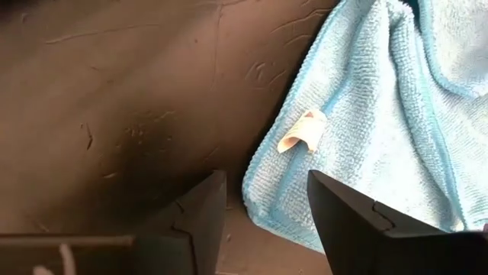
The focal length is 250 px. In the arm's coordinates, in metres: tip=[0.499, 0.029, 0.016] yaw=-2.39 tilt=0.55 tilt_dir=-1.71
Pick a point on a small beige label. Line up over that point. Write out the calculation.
Small beige label: at (303, 131)
Going straight down, the gripper lands at: (268, 182)
Offset right in the image ~ 0.016 m
Offset up in the image ~ 0.022 m
Image right, in the arm's axes = (cos(yaw), sin(yaw)) = (cos(-2.39), sin(-2.39)) = (-0.731, -0.683)
Image up, in the arm's axes = (-sin(yaw), cos(yaw)) = (0.683, -0.731)
Move = offset right * image right + offset up * image up = 0.016 * (-0.731, -0.683) + 0.022 * (0.683, -0.731) = (0.003, -0.027) m
New position = tip + move = (0.499, 0.029) + (0.003, -0.027) = (0.502, 0.002) m
Distance to move = sqrt(0.003**2 + (-0.027)**2) = 0.027 m
Lined up before moving (within 0.02 m)? 0.027 >= 0.02, so no
